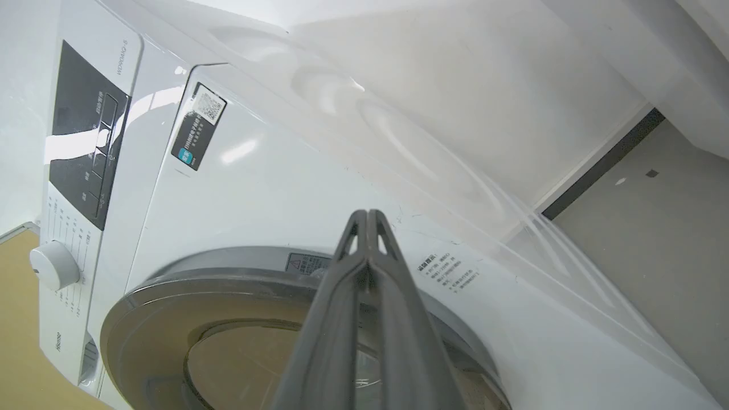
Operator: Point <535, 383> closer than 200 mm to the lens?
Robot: No
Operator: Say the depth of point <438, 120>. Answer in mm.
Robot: 691 mm
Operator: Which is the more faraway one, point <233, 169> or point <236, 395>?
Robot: Point <236, 395>
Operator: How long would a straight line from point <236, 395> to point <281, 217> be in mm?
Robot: 345 mm
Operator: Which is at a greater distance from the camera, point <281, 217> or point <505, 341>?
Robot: Point <505, 341>
